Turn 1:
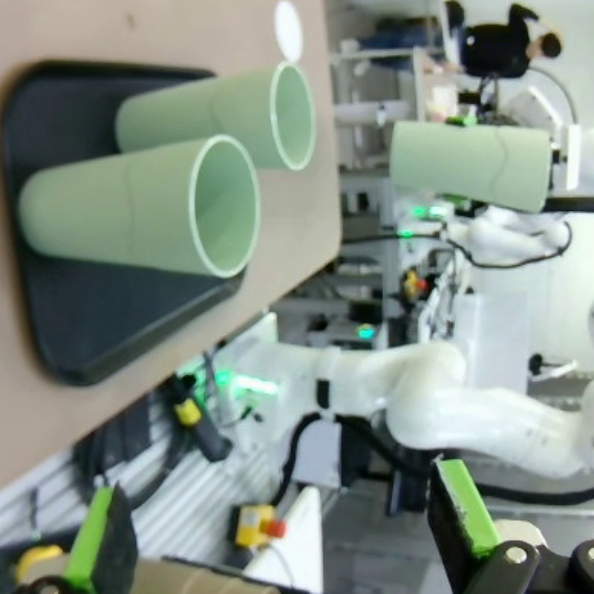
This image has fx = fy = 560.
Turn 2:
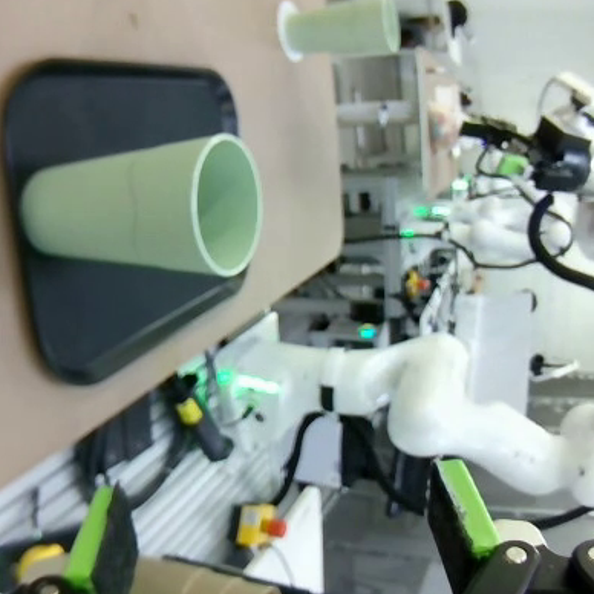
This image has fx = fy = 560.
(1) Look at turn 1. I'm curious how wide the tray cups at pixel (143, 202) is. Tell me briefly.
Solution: The width of the tray cups at pixel (143, 202) is 7.4 centimeters.
